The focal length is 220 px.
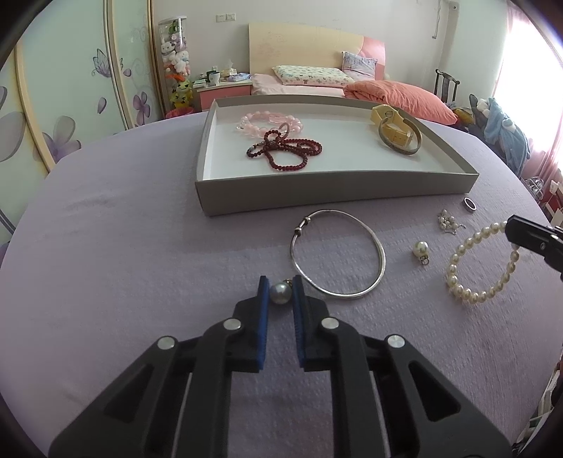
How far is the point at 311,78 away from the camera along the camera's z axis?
1.431 m

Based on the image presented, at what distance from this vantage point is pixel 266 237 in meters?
0.154

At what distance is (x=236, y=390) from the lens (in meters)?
0.090

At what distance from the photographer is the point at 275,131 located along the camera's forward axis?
0.229 m

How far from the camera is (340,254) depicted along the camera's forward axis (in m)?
0.148

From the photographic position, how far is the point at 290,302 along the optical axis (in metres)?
0.124

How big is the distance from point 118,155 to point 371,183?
1.064ft

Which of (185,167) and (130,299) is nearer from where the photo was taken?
(130,299)

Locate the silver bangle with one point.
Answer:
[338, 254]

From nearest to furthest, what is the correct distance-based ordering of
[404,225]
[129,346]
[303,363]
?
1. [303,363]
2. [129,346]
3. [404,225]

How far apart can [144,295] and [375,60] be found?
2646 millimetres

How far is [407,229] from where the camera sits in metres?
0.165

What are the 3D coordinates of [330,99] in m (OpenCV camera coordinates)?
(0.080, -0.209, 0.294)

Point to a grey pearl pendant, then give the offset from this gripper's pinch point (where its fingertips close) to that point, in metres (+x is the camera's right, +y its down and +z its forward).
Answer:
(280, 293), offset (0.000, 0.001, -0.011)

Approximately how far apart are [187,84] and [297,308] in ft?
6.816

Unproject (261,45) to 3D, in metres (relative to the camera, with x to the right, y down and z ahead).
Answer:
(-0.176, -1.674, 1.427)

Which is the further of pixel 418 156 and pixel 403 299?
pixel 418 156

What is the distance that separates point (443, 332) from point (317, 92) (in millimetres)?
1652

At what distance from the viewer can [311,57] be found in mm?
1595
